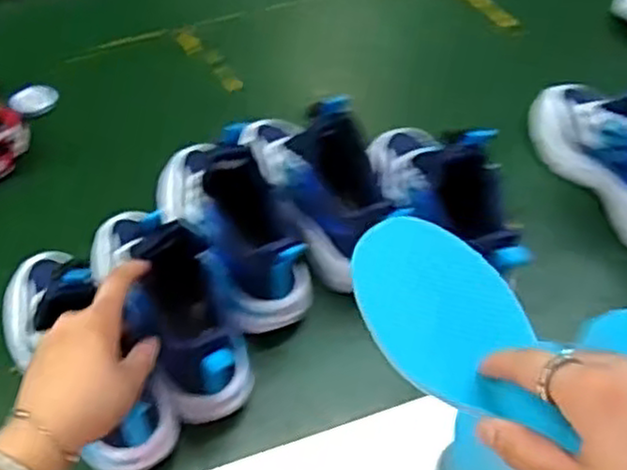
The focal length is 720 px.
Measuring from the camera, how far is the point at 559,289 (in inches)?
31.40

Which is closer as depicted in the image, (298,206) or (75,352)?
(75,352)

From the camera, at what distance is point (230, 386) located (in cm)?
57.0

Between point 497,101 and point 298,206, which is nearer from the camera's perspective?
point 298,206

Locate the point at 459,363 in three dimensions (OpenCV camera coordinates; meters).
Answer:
(0.070, 0.065, 0.370)

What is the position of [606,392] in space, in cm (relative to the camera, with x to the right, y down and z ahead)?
(10.9, 6.1, 28.9)

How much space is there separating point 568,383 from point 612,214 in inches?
19.39

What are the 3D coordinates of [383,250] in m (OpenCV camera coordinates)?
(0.036, 0.009, 0.402)

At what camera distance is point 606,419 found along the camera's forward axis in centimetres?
28.7

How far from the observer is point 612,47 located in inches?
38.24

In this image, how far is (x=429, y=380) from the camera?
36.6 cm

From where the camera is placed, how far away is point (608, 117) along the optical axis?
751 millimetres

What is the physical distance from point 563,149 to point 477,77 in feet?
0.781

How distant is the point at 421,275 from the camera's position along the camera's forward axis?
0.396 metres

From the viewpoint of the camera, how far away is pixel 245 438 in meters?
0.573

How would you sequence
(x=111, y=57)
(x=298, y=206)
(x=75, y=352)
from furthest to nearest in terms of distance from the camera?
(x=111, y=57)
(x=298, y=206)
(x=75, y=352)

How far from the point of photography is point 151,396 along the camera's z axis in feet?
1.755

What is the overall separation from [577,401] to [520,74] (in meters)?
0.762

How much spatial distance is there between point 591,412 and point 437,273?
0.123 metres

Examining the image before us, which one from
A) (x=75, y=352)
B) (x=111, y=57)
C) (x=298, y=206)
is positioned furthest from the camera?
(x=111, y=57)

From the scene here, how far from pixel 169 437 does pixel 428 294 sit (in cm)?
26.0

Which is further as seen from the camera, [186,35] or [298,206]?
[186,35]

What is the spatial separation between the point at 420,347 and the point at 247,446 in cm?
24.5
